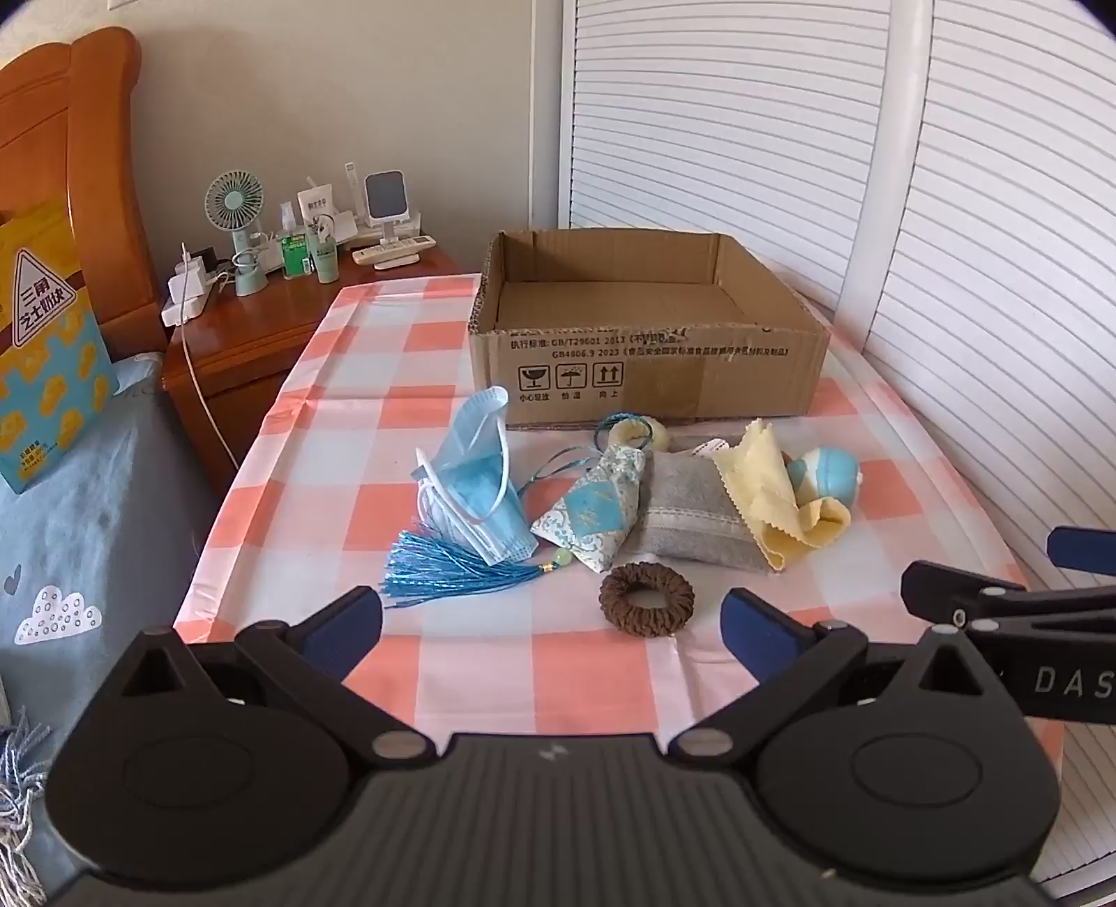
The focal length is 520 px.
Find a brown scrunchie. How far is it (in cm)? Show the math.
Location: (646, 601)
Edges: (599, 593), (694, 606)
Size in the image = sqrt((694 - 599)**2 + (606 - 593)**2) = 96 px
Actual size ~ 4.8 cm
Distance from the camera = focal length * actual size / size in the image = 520 * 4.8 / 96 = 26.0 cm
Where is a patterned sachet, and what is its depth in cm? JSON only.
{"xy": [593, 513], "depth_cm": 28.1}
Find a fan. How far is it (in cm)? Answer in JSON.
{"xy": [236, 208], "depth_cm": 63.8}
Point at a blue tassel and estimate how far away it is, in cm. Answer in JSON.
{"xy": [446, 569], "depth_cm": 27.3}
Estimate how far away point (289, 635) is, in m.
0.093
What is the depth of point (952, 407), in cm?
41.7
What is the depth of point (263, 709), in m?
0.060
